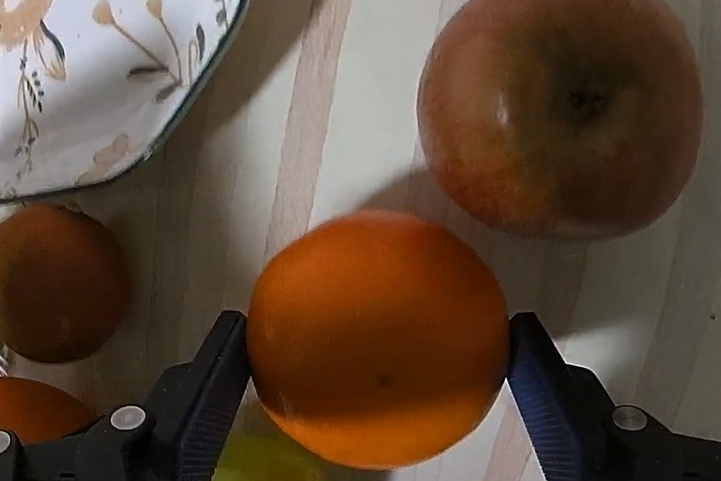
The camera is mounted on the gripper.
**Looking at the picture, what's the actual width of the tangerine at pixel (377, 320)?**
Width-wise, the tangerine at pixel (377, 320) comes in at 2.2 inches.

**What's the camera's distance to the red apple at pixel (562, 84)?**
The red apple at pixel (562, 84) is at a depth of 2.9 inches.

